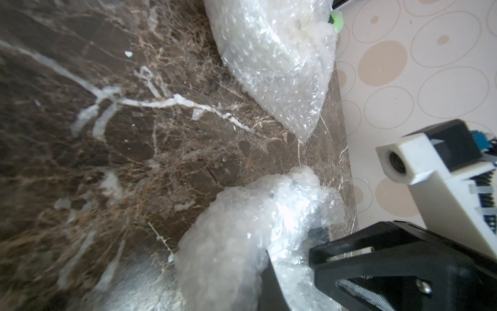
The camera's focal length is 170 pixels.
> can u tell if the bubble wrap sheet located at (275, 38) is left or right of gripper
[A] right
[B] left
[A] right
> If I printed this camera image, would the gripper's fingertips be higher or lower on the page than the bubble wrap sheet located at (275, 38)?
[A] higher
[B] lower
[B] lower
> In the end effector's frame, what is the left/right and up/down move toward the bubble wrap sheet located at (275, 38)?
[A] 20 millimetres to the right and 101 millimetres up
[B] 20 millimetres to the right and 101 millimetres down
[A] 20 millimetres to the right and 101 millimetres up
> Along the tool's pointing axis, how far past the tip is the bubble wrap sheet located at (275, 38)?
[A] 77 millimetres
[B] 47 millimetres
[A] 77 millimetres
